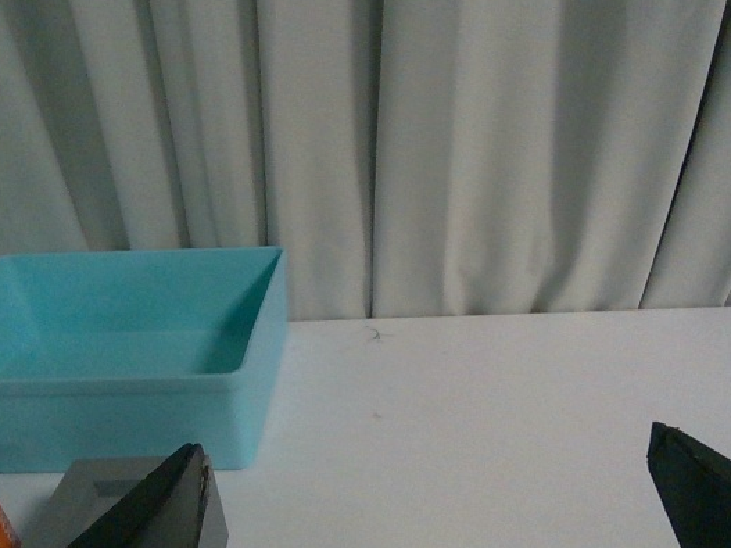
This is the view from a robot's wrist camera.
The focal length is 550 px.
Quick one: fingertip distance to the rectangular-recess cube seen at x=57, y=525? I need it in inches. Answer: 11.8 in
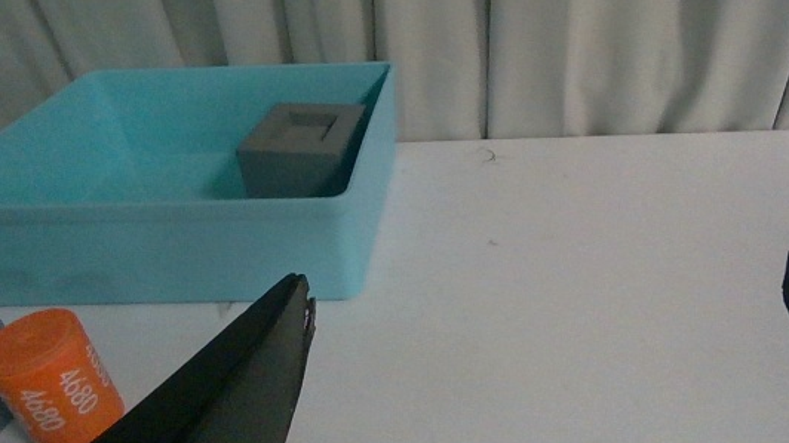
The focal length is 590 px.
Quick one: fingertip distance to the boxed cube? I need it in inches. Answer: 16.2 in
